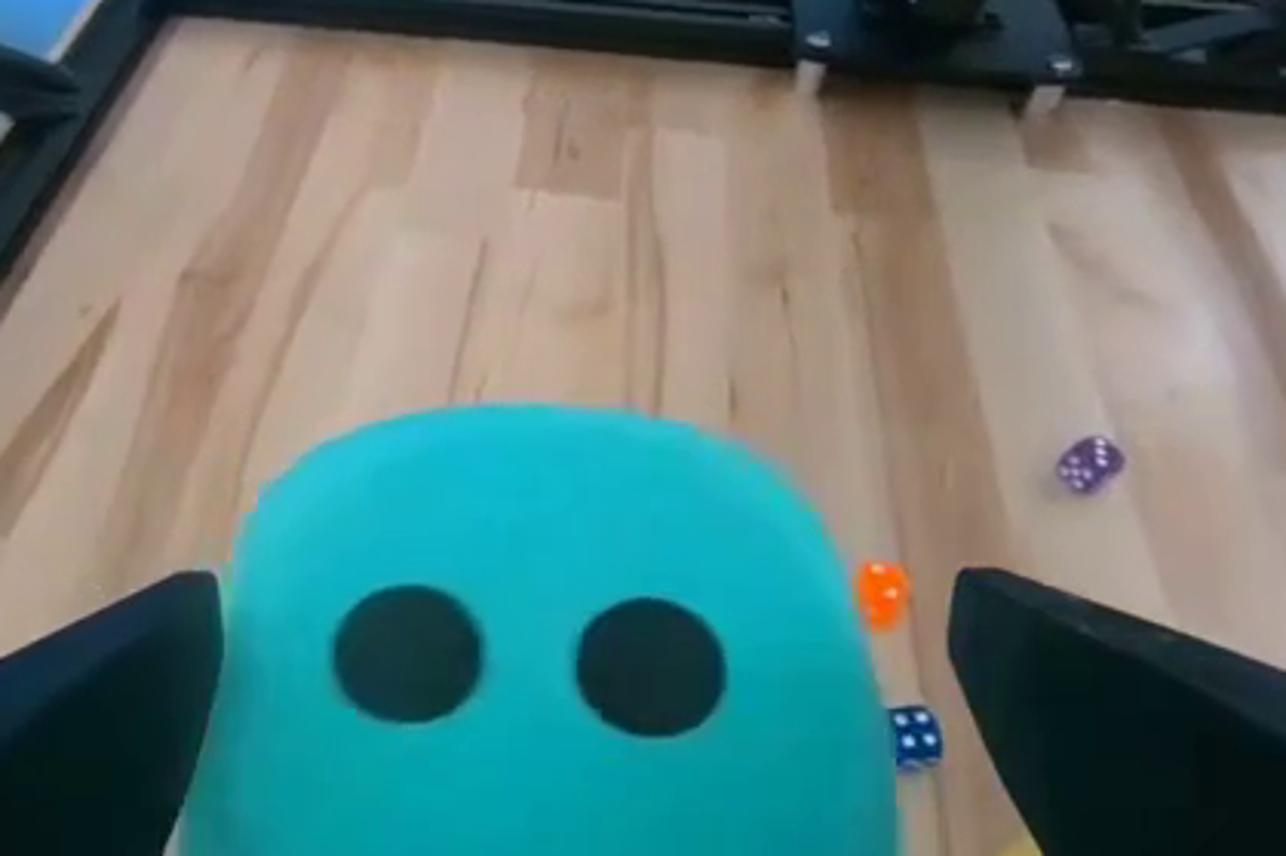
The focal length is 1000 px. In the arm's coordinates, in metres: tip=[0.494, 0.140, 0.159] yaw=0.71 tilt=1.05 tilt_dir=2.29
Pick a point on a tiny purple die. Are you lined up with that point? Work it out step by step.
Tiny purple die: at (1094, 458)
Where the gripper would land if lowered straight down: (597, 636)
Error right in the picture ≈ 0.177 m
Error up in the picture ≈ 0.146 m
Picture right, in the arm's axes = (cos(yaw), sin(yaw)) = (cos(0.71), sin(0.71)) = (0.758, 0.652)
Picture up, in the arm's axes = (-sin(yaw), cos(yaw)) = (-0.652, 0.758)
Move = error right × picture right + error up × picture up = 0.177 × (0.758, 0.652) + 0.146 × (-0.652, 0.758) = (0.039, 0.226) m
New position = tip + move = (0.494, 0.140) + (0.039, 0.226) = (0.533, 0.366) m
Distance to move = √(0.039² + 0.226²) = 0.229 m
Lined up (within 0.02 m)? 0.229 ≥ 0.02, so no
